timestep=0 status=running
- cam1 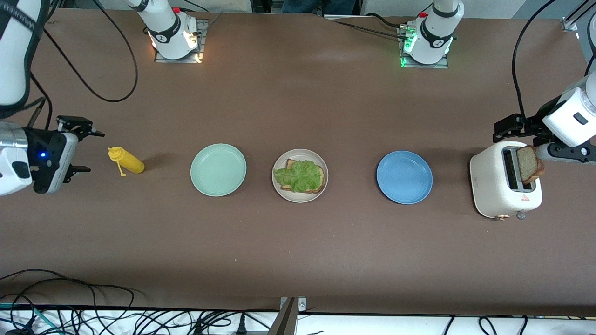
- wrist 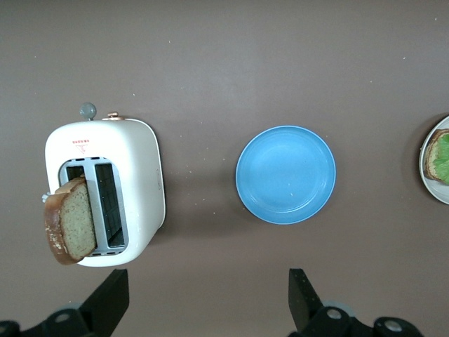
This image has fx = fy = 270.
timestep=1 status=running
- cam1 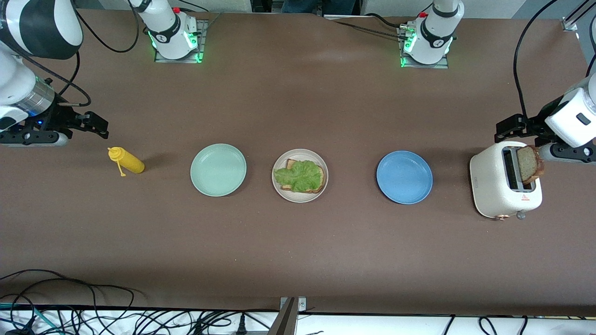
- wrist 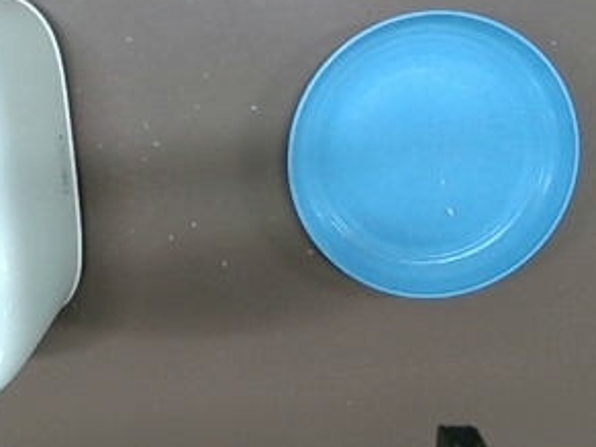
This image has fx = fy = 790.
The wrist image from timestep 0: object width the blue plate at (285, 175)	20.1 centimeters
